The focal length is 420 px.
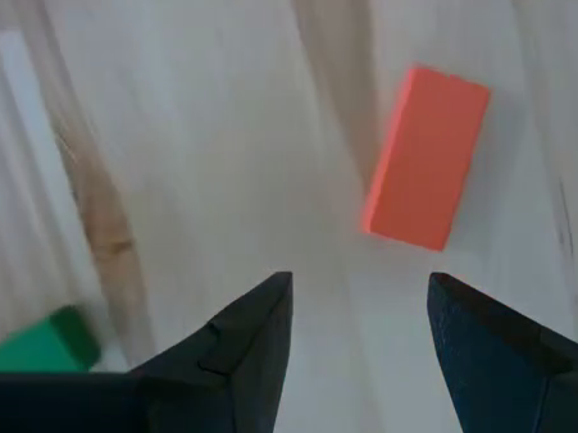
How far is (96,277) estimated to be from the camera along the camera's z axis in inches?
6.27

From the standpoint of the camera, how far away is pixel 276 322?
3.17 inches

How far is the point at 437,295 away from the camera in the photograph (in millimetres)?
96

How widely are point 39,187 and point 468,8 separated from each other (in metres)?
0.172

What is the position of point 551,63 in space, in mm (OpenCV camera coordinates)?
(104, -61, 154)

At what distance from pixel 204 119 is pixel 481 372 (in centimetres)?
12.3

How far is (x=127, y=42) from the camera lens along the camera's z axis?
6.04 inches

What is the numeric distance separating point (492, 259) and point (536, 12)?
3.89 inches

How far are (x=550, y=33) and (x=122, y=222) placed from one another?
179 millimetres

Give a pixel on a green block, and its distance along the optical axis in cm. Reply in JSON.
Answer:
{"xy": [26, 350], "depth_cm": 14.7}

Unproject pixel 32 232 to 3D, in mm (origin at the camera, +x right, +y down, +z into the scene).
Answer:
(-92, 6, 158)

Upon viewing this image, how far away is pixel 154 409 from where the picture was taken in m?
0.036

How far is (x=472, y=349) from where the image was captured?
7.9cm

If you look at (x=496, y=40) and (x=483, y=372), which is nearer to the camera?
(x=483, y=372)

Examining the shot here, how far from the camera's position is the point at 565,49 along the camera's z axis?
0.154m

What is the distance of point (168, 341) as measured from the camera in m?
0.161
